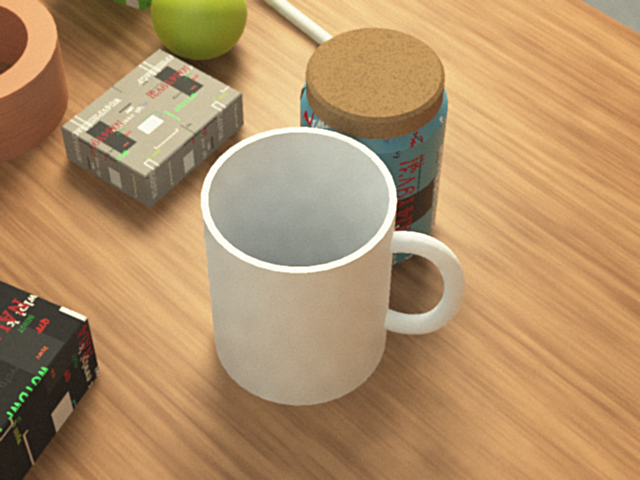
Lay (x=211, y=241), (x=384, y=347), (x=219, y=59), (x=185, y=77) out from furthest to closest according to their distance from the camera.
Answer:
1. (x=219, y=59)
2. (x=185, y=77)
3. (x=384, y=347)
4. (x=211, y=241)

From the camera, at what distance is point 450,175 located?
2.442 ft

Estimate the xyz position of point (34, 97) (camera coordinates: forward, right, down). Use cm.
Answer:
(73.4, -16.4, -8.2)

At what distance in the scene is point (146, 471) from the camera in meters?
0.617

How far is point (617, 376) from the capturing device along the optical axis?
65.4 centimetres

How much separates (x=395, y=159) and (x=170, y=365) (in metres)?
0.157

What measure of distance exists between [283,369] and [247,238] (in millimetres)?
79

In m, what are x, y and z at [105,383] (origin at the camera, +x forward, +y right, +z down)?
(0.650, -0.109, 0.073)

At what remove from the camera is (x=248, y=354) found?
621 mm

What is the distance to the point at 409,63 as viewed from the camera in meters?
0.636

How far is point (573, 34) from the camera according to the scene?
0.825 meters

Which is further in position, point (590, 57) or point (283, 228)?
point (590, 57)

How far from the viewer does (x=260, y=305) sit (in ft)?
1.917

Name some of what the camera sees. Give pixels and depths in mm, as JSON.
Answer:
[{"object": "mug", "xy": [309, 224], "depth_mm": 668}]

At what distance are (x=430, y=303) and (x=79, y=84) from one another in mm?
268

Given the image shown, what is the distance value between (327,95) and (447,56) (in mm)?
210

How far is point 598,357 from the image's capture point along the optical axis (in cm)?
66.2

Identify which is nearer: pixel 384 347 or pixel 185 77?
pixel 384 347
